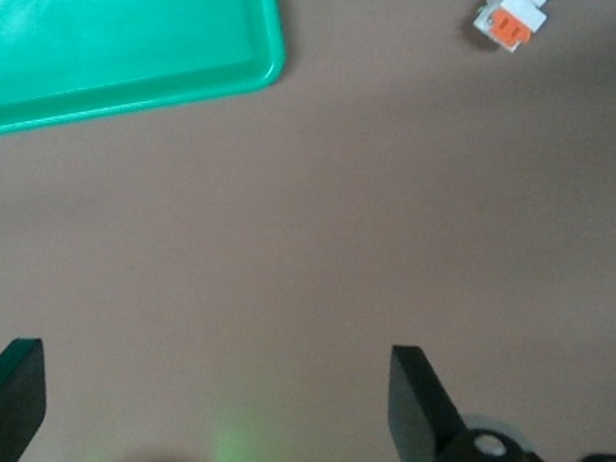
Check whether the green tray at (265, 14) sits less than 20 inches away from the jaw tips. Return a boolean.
True

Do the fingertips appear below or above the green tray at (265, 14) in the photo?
Below

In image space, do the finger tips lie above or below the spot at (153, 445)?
Above

